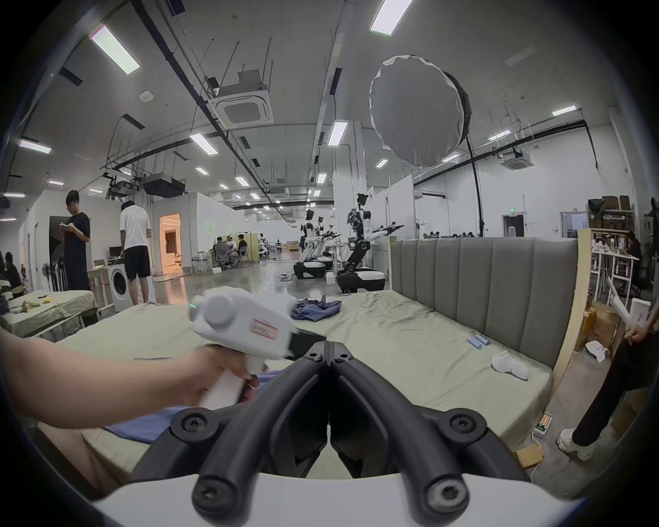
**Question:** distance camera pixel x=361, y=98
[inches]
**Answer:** 179.9

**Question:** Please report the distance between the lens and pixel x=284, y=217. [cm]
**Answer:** 829.5

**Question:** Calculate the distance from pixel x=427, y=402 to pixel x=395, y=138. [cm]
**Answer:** 160.9

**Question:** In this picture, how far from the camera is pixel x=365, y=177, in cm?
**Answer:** 632.3

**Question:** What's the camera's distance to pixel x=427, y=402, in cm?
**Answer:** 32.8

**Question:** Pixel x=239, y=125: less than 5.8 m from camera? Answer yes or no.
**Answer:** yes

